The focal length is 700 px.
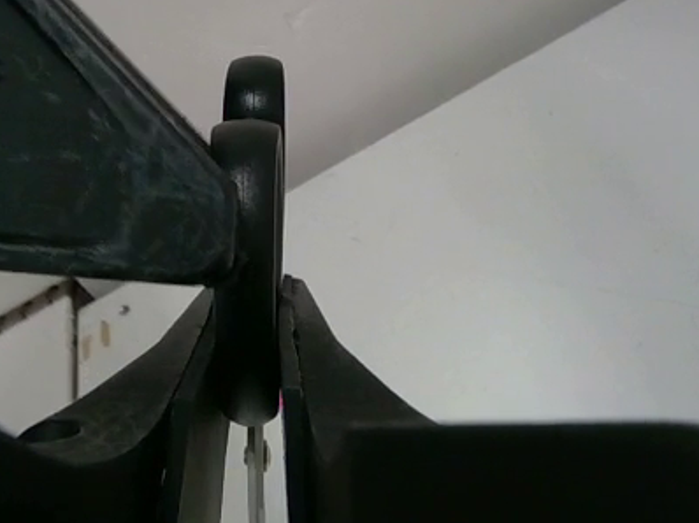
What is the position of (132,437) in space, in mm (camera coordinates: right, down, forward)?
(-22, 18, 69)

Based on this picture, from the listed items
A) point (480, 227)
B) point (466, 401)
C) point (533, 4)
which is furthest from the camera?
point (533, 4)

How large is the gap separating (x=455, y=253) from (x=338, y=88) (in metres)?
0.19

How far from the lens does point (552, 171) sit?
46.6 centimetres

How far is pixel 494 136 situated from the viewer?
0.51 meters

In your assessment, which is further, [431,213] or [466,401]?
[431,213]

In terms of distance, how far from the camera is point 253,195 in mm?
105

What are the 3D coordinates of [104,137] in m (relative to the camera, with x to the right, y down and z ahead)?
(-0.030, -0.015, 0.081)

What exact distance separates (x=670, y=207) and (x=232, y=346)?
0.36m

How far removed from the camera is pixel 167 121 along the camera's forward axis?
0.08m

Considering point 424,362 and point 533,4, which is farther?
point 533,4

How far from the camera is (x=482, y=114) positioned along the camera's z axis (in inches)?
20.93

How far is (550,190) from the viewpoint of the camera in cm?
45.5

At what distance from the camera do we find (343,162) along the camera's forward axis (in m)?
0.56

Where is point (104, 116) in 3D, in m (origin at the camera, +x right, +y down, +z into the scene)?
(-0.030, -0.018, 0.081)

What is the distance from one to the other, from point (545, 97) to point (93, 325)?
15.60 inches

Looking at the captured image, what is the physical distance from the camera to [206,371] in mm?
96

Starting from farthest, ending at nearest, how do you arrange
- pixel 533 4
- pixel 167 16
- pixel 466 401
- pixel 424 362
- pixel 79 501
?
pixel 533 4, pixel 167 16, pixel 424 362, pixel 466 401, pixel 79 501

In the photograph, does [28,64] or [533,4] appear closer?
[28,64]

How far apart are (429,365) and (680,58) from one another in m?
0.28

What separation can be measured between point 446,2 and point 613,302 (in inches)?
11.23

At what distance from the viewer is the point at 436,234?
1.547 feet

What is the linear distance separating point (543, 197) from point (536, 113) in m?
0.09
